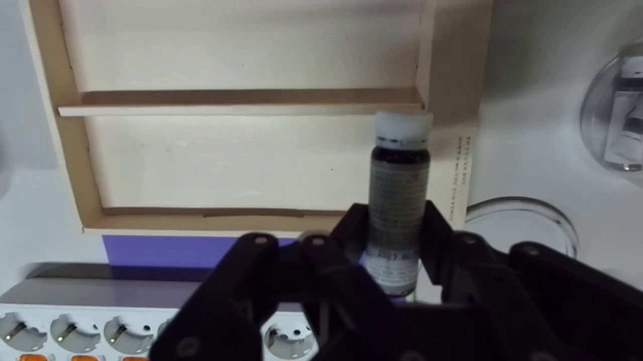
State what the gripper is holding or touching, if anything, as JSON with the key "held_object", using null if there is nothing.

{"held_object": "small dark bottle with a white cap"}

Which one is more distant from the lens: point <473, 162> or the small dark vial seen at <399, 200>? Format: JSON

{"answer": "point <473, 162>"}

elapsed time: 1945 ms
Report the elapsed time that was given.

1945 ms

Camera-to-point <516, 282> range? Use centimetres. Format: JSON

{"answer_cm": 9.7}

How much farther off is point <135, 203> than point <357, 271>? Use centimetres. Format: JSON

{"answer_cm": 19.0}

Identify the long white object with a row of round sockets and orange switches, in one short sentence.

It is a power strip.

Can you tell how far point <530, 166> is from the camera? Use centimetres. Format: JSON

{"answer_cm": 28.4}

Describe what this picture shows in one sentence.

A black robotic gripper holds a small dark bottle with a white cap above a white surface, with a shallow wooden tray, a power strip and a clear round container nearby.

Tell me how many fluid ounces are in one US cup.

There are 8 US fluid ounces in one US cup.

